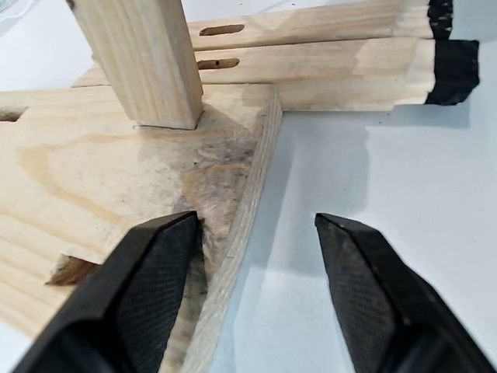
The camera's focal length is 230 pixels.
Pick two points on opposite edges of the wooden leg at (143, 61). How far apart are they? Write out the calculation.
Real span ≈ 4.1 cm
Edges: (105, 71), (192, 50)
Apparent span = √((192 − 105)² + (71 − 50)²) = 89 px
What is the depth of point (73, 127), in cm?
14.1
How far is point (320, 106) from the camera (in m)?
0.138
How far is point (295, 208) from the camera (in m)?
0.118
